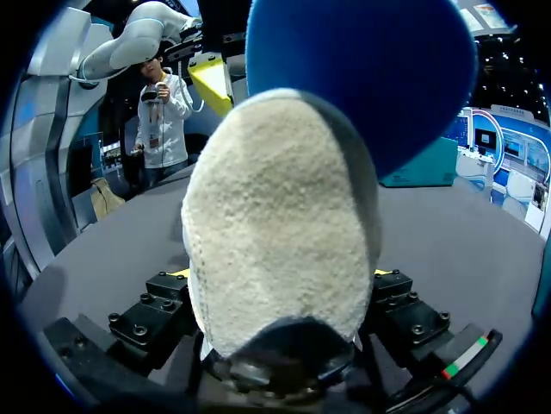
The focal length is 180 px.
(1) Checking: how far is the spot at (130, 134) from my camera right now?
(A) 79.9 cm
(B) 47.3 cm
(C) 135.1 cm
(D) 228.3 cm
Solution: C
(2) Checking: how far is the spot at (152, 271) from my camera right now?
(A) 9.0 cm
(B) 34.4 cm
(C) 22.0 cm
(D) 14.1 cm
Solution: D
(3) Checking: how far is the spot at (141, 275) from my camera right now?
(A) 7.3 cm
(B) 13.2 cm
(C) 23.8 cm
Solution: B
